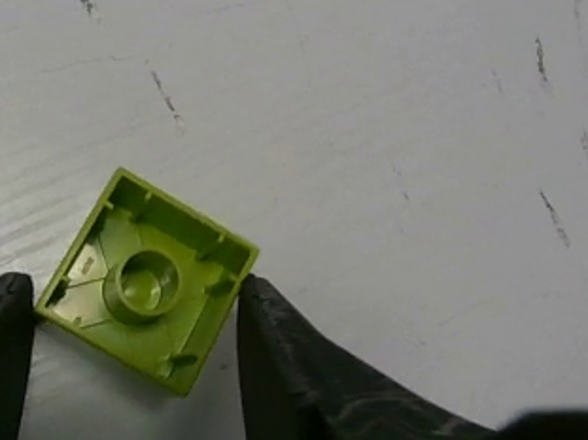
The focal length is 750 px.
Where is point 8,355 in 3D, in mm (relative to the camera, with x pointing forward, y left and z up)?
(119, 48, -23)

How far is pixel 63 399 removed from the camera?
0.143 meters

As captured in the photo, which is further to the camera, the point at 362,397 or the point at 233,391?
the point at 233,391

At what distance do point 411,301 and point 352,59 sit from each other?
6.1cm

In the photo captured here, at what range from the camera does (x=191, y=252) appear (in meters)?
0.148

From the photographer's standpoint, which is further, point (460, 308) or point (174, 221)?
point (460, 308)

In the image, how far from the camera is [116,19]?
6.62 inches

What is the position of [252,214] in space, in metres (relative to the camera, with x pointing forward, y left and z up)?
(0.170, 0.010, 0.001)

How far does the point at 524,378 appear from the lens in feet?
0.613

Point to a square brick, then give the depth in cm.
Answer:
[146, 278], 14.2 cm

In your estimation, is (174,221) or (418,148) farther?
(418,148)

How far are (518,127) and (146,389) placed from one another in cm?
11.9

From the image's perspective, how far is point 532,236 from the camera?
0.198m

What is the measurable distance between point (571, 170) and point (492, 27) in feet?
0.142

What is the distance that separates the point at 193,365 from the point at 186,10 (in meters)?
0.086

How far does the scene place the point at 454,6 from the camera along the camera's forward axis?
20.8 cm

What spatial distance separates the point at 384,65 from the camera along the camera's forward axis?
0.194 m

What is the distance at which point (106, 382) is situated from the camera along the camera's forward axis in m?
0.148
